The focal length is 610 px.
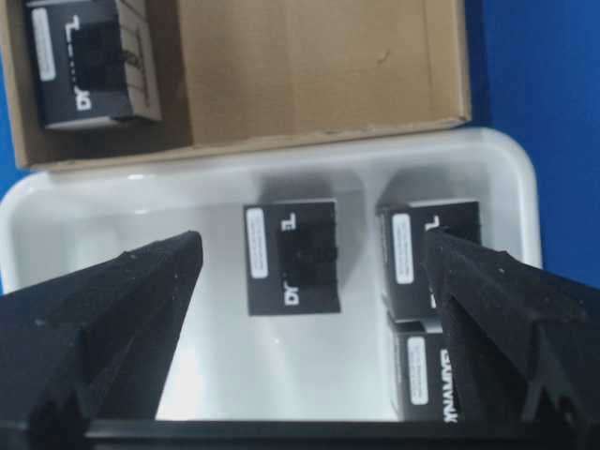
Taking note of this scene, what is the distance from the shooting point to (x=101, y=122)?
1.026 feet

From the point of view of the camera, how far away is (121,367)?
12.3cm

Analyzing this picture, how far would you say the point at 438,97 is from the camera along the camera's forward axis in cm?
33.9

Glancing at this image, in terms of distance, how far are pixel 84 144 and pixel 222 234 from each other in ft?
0.32

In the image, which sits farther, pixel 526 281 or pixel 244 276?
pixel 244 276

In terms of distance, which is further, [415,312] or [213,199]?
[213,199]

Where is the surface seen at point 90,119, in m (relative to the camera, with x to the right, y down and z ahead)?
(-0.102, -0.056, 0.302)

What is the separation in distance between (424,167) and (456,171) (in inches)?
0.72

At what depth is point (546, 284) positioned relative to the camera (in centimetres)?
11.0

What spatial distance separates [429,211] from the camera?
30.7 centimetres

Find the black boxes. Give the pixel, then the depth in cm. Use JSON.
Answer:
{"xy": [290, 255], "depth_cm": 30.8}

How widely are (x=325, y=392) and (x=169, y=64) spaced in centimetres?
21.9

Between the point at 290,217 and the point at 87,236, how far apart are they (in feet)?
0.45

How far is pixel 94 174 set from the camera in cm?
32.1

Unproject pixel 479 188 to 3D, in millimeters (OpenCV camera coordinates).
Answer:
(107, -26, 356)

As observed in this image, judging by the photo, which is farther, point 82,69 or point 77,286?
point 82,69

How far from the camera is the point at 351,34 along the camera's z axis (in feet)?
1.17

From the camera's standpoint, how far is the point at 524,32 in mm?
351
